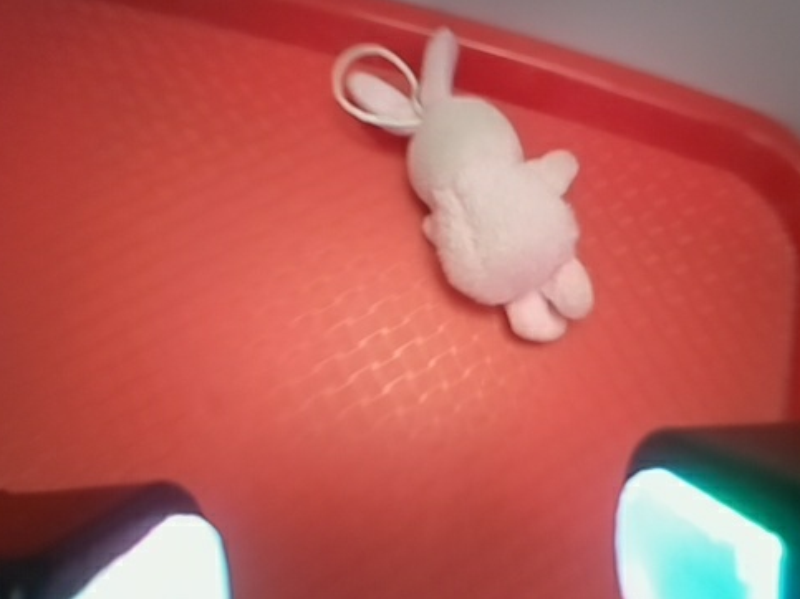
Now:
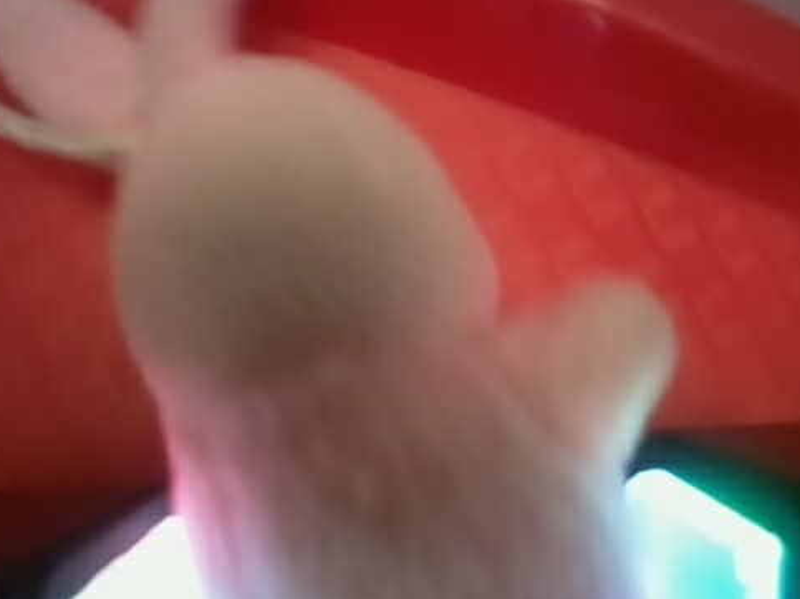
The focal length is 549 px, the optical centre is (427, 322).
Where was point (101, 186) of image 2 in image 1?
[403, 140]
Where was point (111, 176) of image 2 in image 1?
[409, 135]
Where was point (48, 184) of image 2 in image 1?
[383, 139]
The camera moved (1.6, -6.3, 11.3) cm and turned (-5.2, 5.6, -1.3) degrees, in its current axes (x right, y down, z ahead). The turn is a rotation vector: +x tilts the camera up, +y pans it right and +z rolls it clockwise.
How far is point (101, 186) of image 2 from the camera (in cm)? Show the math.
Match in image 1: (403, 140)
Lens distortion: too large to triangulate
Estimated depth ≈ 6.5 cm
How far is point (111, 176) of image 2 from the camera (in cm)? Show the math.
Match in image 1: (409, 135)
Lens distortion: too large to triangulate
Estimated depth ≈ 6.5 cm
